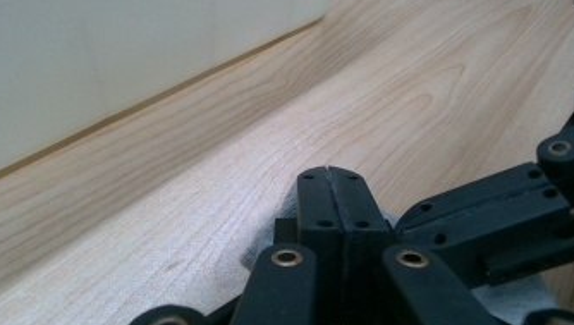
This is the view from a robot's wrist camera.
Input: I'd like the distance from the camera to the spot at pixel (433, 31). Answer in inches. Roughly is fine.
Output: Roughly 10 inches.
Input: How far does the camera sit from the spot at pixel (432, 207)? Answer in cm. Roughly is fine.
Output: Roughly 8 centimeters from the viewpoint.
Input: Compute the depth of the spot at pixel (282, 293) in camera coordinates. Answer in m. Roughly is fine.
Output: The depth is 0.06 meters.
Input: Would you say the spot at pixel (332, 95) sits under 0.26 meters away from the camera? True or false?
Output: True
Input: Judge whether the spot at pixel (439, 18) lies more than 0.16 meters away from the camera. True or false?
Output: True
